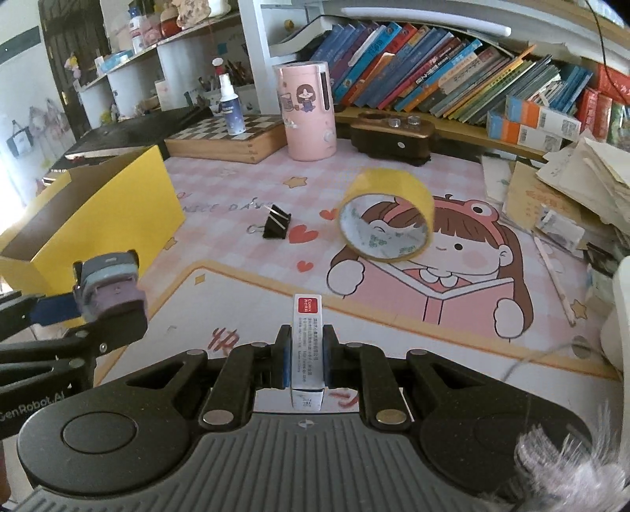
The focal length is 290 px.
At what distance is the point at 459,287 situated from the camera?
0.242 meters

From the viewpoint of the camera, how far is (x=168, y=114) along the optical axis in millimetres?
709

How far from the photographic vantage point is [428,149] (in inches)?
15.79

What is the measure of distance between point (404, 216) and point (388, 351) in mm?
176

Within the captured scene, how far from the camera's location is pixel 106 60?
825 mm

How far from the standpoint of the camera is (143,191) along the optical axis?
0.975 feet

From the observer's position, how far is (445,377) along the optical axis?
7.3cm

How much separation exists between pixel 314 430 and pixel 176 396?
3.4 cm

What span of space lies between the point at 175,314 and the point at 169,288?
0.132 feet

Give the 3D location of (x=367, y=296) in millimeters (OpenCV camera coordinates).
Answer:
(55, 30, 252)

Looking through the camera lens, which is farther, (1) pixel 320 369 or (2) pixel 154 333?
(2) pixel 154 333

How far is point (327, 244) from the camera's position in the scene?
0.308m

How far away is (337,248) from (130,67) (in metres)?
1.191

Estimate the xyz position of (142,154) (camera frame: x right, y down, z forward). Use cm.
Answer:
(-18.7, -12.4, 28.7)

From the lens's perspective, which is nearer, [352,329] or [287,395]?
[287,395]

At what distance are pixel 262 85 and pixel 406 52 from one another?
11.56 inches

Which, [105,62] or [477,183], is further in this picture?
[105,62]

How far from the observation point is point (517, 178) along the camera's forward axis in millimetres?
340

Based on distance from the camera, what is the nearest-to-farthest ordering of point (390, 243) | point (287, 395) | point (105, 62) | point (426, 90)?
point (287, 395) < point (390, 243) < point (426, 90) < point (105, 62)

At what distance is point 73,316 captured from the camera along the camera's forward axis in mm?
149

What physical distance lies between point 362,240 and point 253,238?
123 mm

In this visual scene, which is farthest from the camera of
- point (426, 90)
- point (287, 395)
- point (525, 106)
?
point (426, 90)

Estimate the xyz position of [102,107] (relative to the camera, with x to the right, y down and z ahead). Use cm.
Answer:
(-101.7, -77.9, 106.6)
